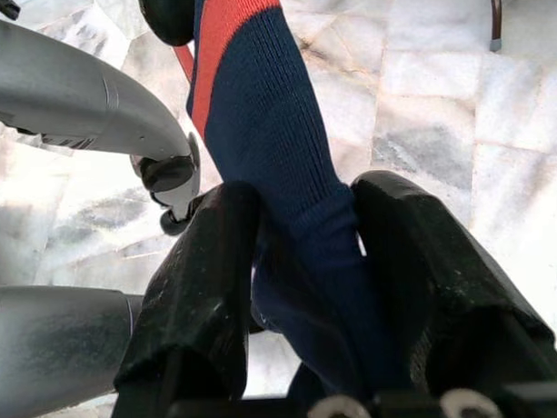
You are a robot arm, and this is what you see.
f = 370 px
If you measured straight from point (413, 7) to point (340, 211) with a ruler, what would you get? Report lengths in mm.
1135
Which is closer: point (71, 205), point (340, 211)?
point (340, 211)
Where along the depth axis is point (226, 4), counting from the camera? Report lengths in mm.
81
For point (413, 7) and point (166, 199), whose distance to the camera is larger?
point (413, 7)
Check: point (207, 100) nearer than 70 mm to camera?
no
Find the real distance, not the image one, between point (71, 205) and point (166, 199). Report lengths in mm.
486
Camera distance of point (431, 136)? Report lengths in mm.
883
